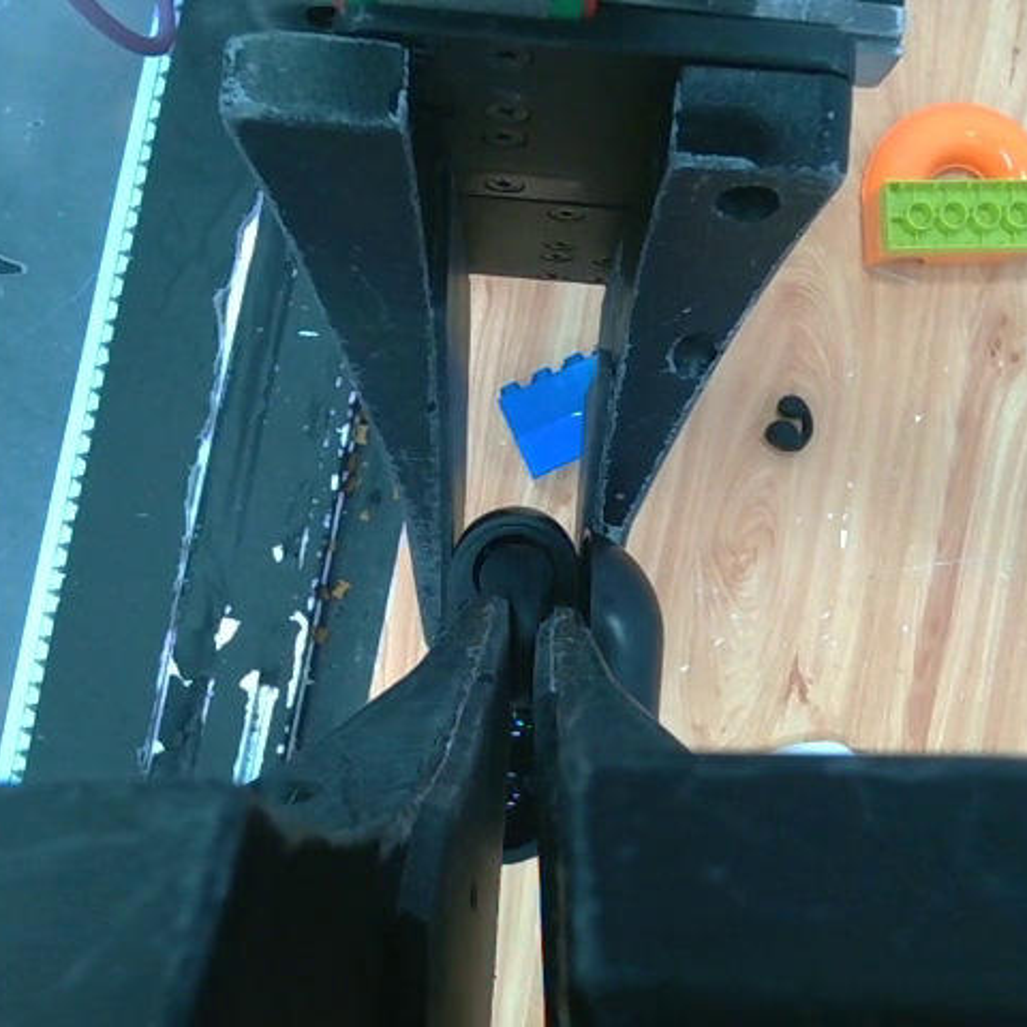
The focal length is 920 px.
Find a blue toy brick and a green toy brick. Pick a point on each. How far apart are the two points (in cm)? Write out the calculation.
Blue toy brick: at (542, 405), depth: about 41.1 cm
Green toy brick: at (953, 215), depth: about 42.5 cm
Gap in the image plane: about 21.1 cm
Depth gap = 42.5 - 41.1 = 1.4 cm
Straight-line distance = sqrt(gap in the image plane^2 + depth gap^2) = sqrt(21.1^2 + 1.4^2) = 21.1 cm
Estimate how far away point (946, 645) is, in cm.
45.4
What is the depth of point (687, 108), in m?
0.105
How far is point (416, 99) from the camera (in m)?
0.112
